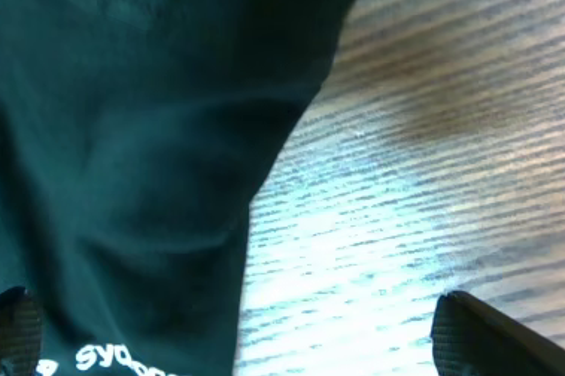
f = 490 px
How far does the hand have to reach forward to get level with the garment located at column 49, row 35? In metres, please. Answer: 0.056
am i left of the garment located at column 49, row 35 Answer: no
